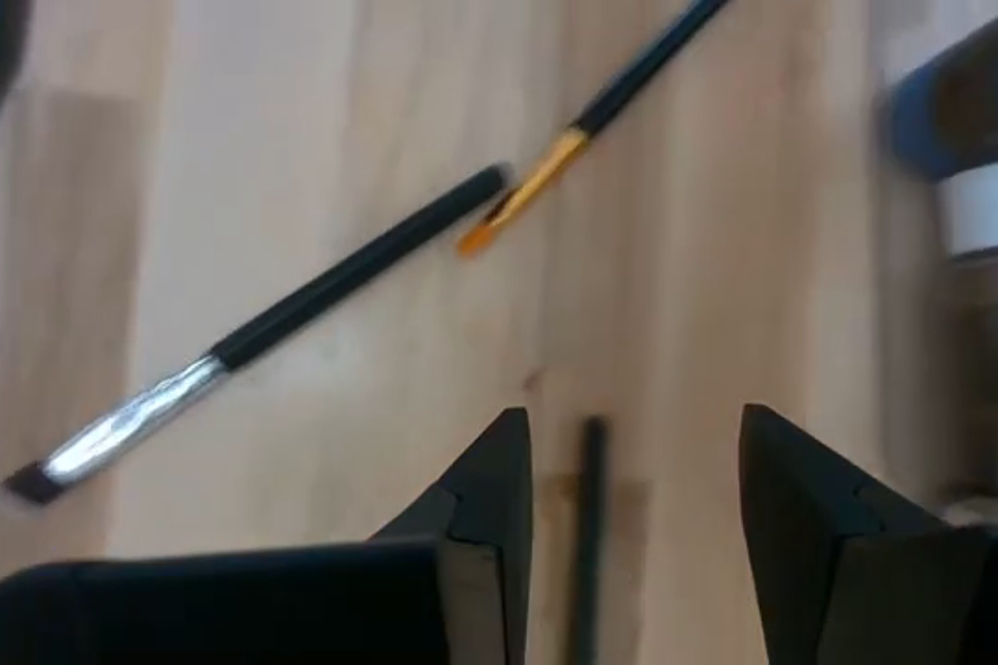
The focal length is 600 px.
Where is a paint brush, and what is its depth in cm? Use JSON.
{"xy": [41, 481], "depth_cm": 13.5}
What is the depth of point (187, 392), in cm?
14.2
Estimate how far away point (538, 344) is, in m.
0.158
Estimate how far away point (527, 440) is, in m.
0.094
